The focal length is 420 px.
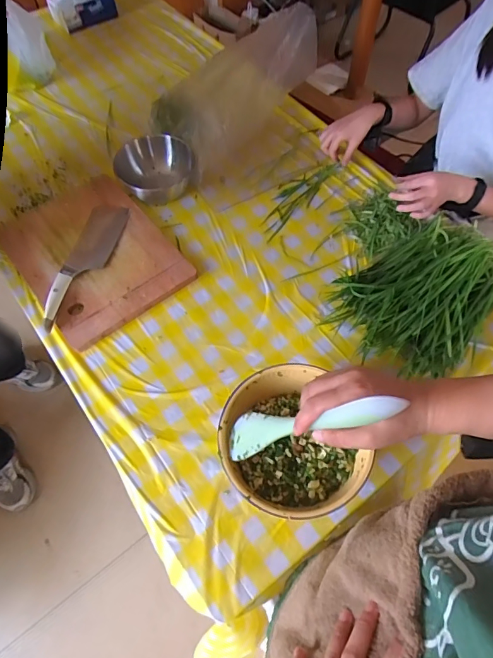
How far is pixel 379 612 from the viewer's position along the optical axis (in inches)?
13.72

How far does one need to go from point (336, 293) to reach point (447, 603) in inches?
20.08

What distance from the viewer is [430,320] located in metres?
0.652

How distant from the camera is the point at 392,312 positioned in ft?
2.178

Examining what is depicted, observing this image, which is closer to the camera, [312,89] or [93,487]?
[93,487]

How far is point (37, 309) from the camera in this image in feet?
2.514

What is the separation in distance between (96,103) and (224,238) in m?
0.581

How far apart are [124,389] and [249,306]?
0.866ft

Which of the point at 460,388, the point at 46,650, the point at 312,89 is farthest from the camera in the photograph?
the point at 312,89

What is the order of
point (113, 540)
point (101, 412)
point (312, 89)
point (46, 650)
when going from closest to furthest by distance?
1. point (101, 412)
2. point (46, 650)
3. point (113, 540)
4. point (312, 89)

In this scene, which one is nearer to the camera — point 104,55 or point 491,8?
point 491,8

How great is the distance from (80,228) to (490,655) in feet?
2.891

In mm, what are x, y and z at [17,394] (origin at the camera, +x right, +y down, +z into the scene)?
(-770, 222, 1411)

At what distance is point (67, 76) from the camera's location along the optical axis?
1.142 m

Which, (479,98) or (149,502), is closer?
(149,502)

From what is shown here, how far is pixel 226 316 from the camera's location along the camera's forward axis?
2.493ft

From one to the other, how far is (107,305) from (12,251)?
9.34 inches

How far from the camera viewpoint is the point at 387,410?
1.090ft

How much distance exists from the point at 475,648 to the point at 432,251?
0.617 metres

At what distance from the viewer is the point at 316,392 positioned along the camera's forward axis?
39.7 cm

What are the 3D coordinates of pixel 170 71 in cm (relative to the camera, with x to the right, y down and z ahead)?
(-20.1, -68.0, 114.2)

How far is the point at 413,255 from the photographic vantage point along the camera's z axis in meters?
0.731

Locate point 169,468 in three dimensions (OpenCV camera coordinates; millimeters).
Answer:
(-116, 213, 625)
